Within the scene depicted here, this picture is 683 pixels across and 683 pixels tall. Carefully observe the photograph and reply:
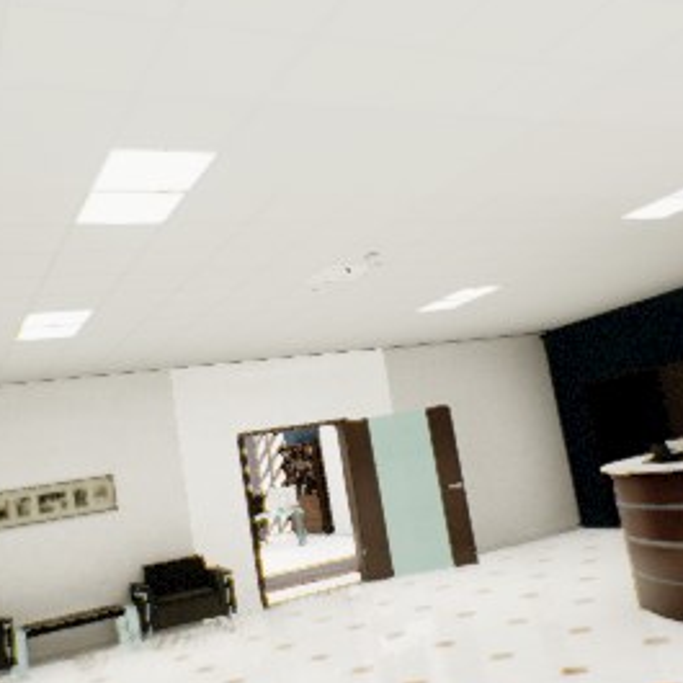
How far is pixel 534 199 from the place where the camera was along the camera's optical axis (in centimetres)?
537

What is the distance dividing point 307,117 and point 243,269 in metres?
2.47

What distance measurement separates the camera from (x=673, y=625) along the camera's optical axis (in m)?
5.93

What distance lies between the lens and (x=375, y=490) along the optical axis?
10724 millimetres

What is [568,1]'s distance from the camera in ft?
9.60

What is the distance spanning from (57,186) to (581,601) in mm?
5679

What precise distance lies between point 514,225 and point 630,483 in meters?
2.25

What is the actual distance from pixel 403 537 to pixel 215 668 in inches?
171

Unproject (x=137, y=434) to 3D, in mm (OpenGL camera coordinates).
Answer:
(-2381, -1079, -9706)

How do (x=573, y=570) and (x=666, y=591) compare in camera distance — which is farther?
(x=573, y=570)

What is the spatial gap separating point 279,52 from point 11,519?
7.42m

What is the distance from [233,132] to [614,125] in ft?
6.59

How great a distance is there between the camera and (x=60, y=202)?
4048mm

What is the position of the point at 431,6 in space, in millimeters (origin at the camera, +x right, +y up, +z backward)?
(310, 1150, -2814)

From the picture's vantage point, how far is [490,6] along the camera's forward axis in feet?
9.44

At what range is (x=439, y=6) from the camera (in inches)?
111

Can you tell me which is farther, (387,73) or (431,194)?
(431,194)

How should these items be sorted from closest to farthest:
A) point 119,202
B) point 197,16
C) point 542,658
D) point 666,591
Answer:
point 197,16 → point 119,202 → point 542,658 → point 666,591

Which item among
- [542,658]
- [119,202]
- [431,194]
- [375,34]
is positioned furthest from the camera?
[542,658]

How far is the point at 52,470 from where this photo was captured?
921 centimetres

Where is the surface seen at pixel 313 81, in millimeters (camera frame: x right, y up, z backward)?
(-109, 1019, -3217)

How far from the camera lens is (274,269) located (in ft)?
19.9
